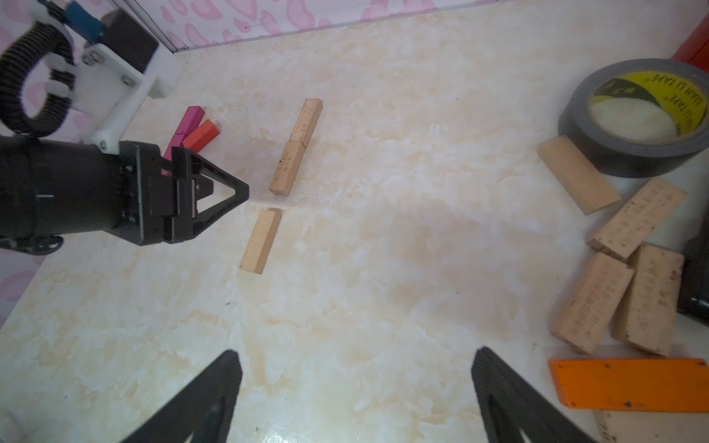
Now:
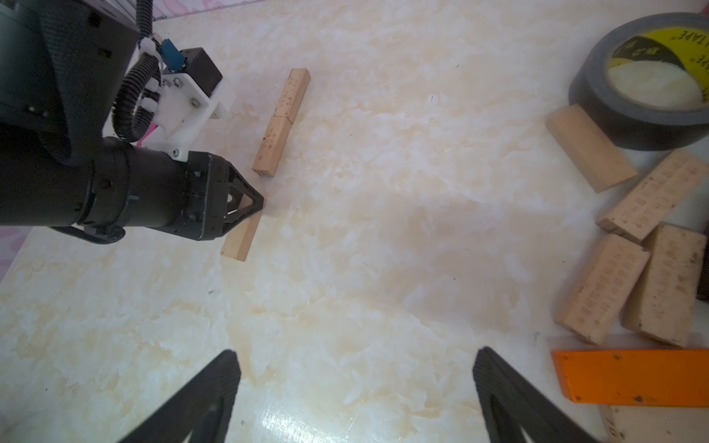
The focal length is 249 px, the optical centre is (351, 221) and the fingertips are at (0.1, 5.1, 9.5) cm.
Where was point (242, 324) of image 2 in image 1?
[257, 334]
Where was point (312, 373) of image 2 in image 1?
[324, 381]
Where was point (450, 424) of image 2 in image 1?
[455, 430]
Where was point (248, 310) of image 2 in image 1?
[263, 321]
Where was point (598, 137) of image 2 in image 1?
[584, 165]
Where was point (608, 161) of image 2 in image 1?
[594, 186]
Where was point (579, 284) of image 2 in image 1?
[572, 298]
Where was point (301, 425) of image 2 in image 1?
[314, 431]
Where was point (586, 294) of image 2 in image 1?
[578, 308]
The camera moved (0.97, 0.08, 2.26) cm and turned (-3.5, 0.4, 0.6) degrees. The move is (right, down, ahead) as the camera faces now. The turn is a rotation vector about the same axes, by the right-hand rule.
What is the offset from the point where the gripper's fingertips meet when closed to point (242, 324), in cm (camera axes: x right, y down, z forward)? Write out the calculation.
Same point in image 1: (257, 334)
Lens distortion: small
Corrected for the turn = (257, 334) rotated by (3.5, -0.4, -0.6) degrees = (259, 317)
Shift in x = 259 − 242 = 17 px
Pixels from centre = 259 − 351 = -92 px
Depth = (focal length × move right − pixels from centre × move ahead) ÷ shift = (249 × 0.97 − (-92) × 2.26) ÷ 17 = (241.53 − (-207.92)) ÷ 17 = 449.45 ÷ 17 = 26.4 cm
Right of the camera ≈ -11.6 cm
Down from the camera ≈ 10.2 cm
From the fingertips = (right, down, depth) − fingertips = (-11.6, 10.2, 26.4) − (0.1, 5.1, 9.5) = (-11.7, 5.1, 16.9) cm
If I closed now, would that point be between the fingertips? no
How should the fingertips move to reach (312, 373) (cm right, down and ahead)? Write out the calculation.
Same point in image 1: (324, 381)
Lens distortion: small
Corrected for the turn = (324, 381) rotated by (3.5, -0.4, -0.6) degrees = (325, 361)
Shift in x = 325 − 312 = 13 px
Pixels from centre = 325 − 351 = -26 px
Depth = (focal length × move right − pixels from centre × move ahead) ÷ shift = (249 × 0.97 − (-26) × 2.26) ÷ 13 = (241.53 − (-58.76)) ÷ 13 = 300.29 ÷ 13 = 23.1 cm
Right of the camera ≈ -3.7 cm
Down from the camera ≈ 13.1 cm
From the fingertips = (right, down, depth) − fingertips = (-3.7, 13.1, 23.1) − (0.1, 5.1, 9.5) = (-3.8, 8.0, 13.6) cm
If I closed now, would that point be between the fingertips? no
